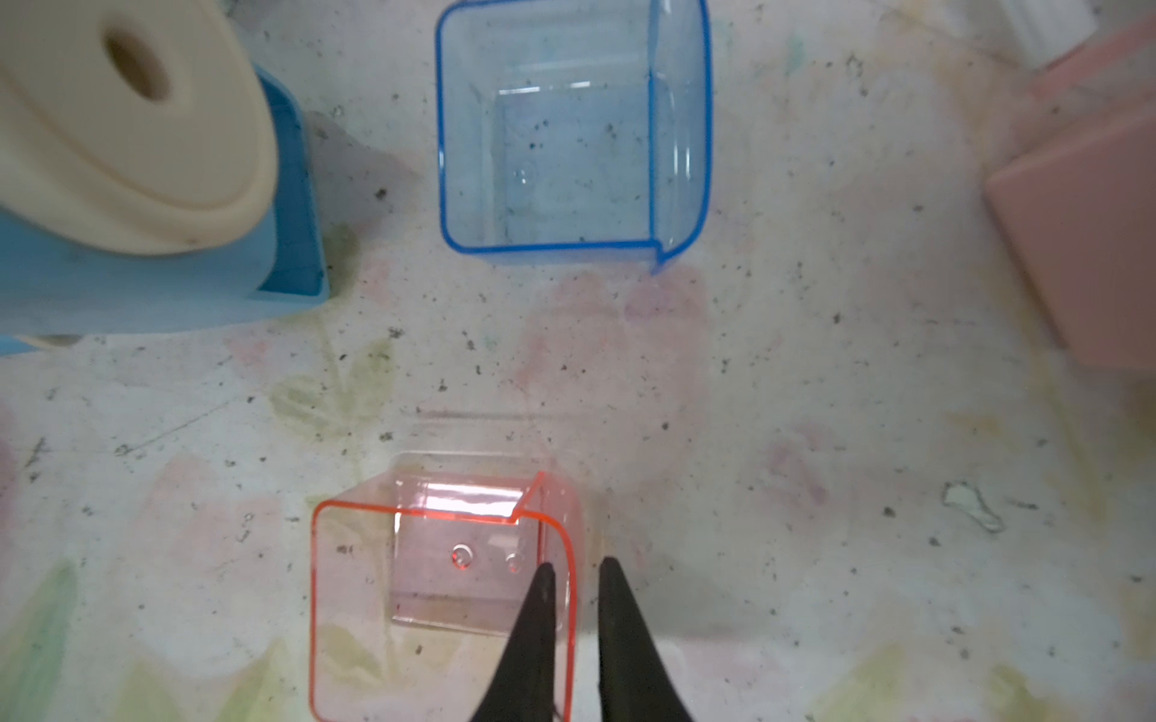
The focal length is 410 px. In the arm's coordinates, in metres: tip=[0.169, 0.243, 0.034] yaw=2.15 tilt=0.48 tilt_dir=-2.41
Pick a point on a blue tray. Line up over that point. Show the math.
Blue tray: at (572, 132)
Spot straight below the gripper: (580, 541)
Offset right in the picture ~ -0.003 m
Offset up in the picture ~ 0.108 m
Picture right, in the arm's axes = (cos(yaw), sin(yaw)) = (cos(2.15), sin(2.15)) = (-0.547, 0.837)
Picture up, in the arm's axes = (-sin(yaw), cos(yaw)) = (-0.837, -0.547)
Move = offset right * picture right + offset up * picture up = -0.003 * (-0.547, 0.837) + 0.108 * (-0.837, -0.547) = (-0.089, -0.062) m
Goal = tip + move = (0.169, 0.243) + (-0.089, -0.062) = (0.080, 0.181) m
Length of the move = sqrt((-0.089)**2 + (-0.062)**2) = 0.108 m
Already lined up (within 0.02 m)? 0.108 >= 0.02, so no
